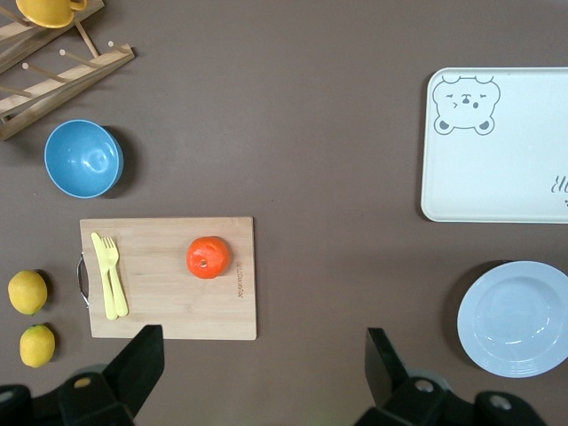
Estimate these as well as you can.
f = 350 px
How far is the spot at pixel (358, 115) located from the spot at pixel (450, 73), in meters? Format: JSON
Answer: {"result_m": 0.172}
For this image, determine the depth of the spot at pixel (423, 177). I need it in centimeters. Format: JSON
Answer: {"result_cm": 61.6}
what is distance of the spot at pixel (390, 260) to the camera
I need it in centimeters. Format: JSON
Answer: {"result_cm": 64.3}
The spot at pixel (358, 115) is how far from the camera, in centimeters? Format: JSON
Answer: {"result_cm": 61.2}
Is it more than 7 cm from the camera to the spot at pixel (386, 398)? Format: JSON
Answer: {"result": true}
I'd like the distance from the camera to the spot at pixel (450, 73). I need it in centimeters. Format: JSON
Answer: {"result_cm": 59.1}
